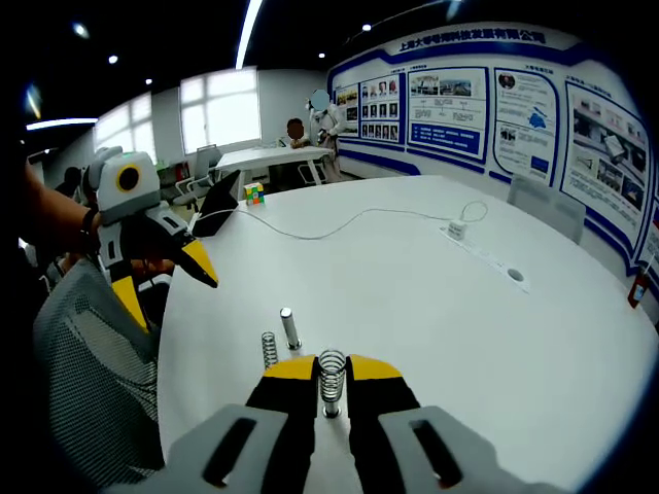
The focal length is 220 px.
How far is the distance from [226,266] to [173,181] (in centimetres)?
441.5

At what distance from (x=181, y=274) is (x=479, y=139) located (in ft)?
8.006

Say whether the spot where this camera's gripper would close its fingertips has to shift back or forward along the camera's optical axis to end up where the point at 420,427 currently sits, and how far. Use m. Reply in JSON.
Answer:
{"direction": "back", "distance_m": 0.080}

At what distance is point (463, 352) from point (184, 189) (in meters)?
3.025

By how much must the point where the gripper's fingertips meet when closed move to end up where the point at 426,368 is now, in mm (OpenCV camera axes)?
(97, 62, 70)

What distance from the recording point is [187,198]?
2.029 meters

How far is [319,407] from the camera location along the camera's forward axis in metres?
0.167

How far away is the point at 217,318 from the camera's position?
0.259 meters

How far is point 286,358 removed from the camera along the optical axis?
0.215m

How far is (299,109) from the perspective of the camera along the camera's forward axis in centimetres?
380.4

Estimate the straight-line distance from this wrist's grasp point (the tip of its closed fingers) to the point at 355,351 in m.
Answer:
0.109

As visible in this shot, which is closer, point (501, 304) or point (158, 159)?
point (501, 304)

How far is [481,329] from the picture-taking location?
228mm

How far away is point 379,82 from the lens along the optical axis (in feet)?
8.136

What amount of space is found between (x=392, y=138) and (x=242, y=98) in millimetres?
3050

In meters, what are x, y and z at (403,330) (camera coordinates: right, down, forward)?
(0.085, 0.093, 0.243)

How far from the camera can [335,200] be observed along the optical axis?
64.2 centimetres

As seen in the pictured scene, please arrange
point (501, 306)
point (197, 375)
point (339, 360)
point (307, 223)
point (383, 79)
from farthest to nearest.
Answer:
point (383, 79) → point (307, 223) → point (501, 306) → point (197, 375) → point (339, 360)

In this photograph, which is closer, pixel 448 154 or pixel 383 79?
pixel 448 154

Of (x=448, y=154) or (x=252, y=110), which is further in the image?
(x=252, y=110)

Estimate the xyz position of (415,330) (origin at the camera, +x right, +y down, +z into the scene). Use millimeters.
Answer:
(101, 94, 242)

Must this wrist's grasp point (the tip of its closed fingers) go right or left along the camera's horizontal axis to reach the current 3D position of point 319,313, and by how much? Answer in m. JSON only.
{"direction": "left", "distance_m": 0.022}

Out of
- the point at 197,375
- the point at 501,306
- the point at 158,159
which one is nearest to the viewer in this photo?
the point at 197,375

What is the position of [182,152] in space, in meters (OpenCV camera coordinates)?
(-2.994, -2.014, 3.191)

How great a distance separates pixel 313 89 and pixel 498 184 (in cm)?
410.6

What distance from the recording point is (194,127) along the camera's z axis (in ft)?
10.031

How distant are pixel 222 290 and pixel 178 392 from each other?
0.179 meters
